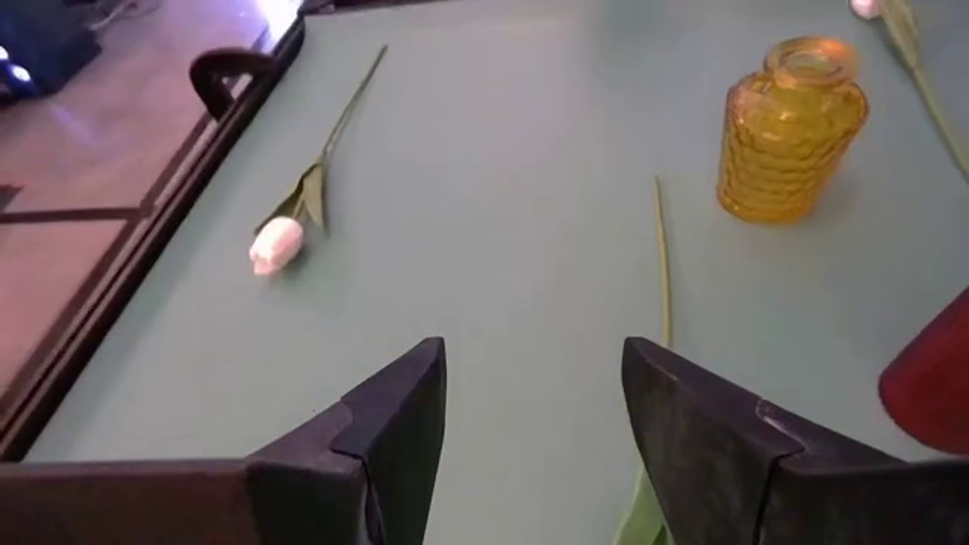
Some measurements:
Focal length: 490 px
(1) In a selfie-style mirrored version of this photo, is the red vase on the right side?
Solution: no
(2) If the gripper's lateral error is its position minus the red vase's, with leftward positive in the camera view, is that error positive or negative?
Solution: positive
